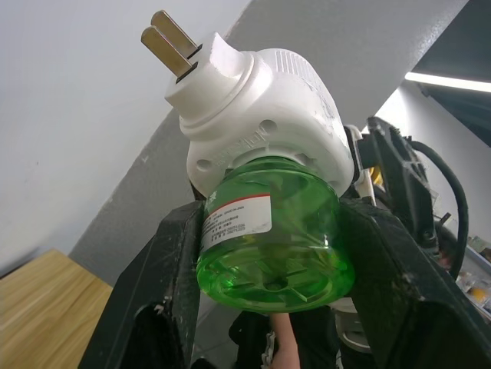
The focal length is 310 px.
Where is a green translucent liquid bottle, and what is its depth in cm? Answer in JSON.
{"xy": [273, 257], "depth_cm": 7.3}
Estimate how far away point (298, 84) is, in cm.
10.0
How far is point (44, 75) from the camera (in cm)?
24.0
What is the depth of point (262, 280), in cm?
8.1
